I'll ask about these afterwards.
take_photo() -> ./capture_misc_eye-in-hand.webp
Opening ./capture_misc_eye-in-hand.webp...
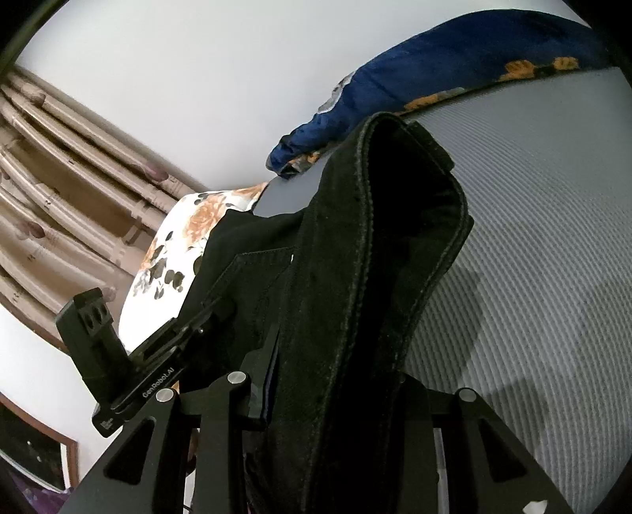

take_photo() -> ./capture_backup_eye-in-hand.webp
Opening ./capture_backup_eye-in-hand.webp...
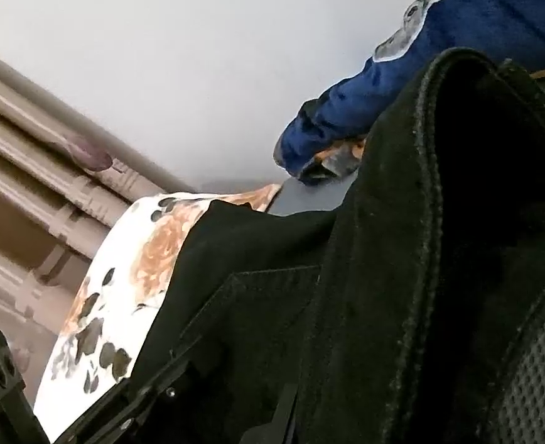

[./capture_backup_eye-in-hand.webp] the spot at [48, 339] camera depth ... 83 cm.
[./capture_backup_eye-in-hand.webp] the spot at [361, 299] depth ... 7 cm.
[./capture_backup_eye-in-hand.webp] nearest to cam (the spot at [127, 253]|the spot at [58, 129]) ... The spot at [127, 253].
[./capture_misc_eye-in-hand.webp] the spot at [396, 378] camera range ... 7 cm.
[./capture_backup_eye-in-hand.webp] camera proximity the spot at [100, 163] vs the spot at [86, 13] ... The spot at [86, 13].
